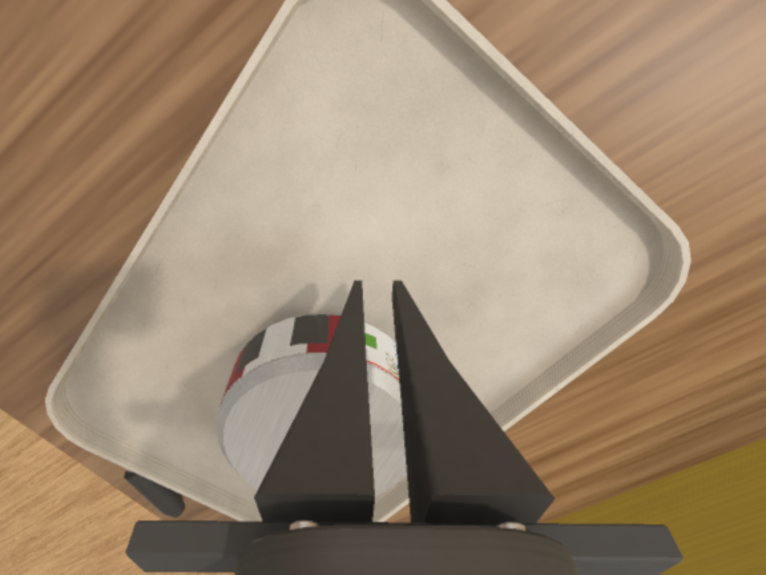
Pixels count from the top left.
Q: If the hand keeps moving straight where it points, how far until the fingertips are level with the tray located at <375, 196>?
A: That'd be 37 millimetres.
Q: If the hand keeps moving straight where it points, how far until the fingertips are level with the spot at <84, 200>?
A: That'd be 40 millimetres.
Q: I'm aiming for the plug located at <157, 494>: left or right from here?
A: For the plug located at <157, 494>, it's left.
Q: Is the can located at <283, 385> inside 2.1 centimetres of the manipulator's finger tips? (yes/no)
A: no
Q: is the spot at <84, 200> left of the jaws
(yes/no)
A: yes
